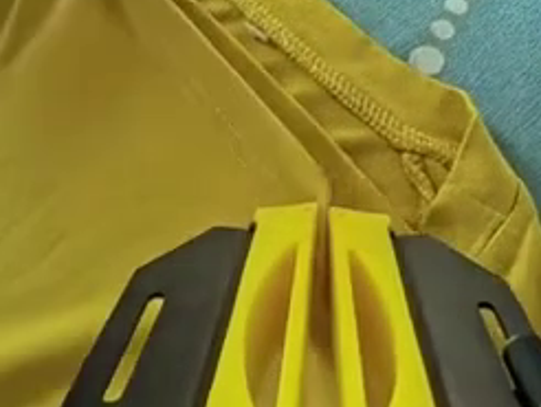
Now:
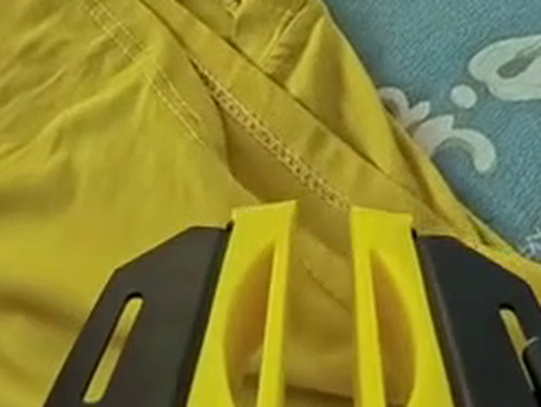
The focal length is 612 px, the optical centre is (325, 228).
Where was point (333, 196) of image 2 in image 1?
out of view
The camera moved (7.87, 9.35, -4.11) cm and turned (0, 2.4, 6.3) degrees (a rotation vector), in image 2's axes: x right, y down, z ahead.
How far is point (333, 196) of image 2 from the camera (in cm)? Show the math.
In image 1: out of view, so can't triangulate
Depth by eye ≈ 26.9 cm
